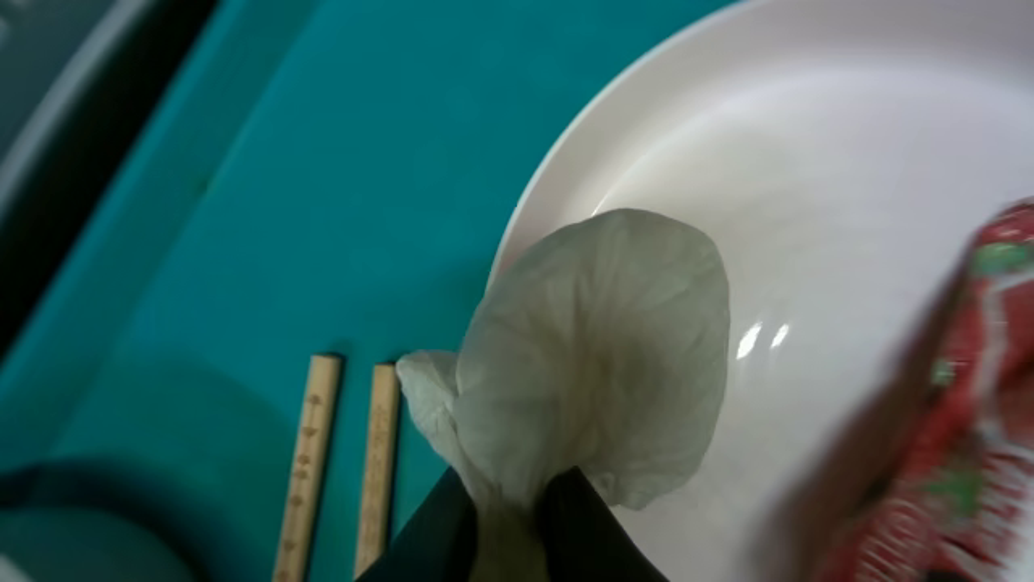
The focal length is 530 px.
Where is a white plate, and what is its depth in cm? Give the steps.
Pixel: (816, 128)
Edges: (567, 129), (915, 325)
Size in pixels = √((915 − 567)² + (325 − 129)²) = 399 px
Actual size ≈ 9.5 cm
Distance from the camera = focal length × actual size ÷ size in pixels = 530 × 9.5 ÷ 399 = 12.6 cm
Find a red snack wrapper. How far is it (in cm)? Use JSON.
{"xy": [934, 532], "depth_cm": 9.4}
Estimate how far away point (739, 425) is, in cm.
12.6
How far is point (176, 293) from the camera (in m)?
0.158
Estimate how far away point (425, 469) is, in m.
0.140
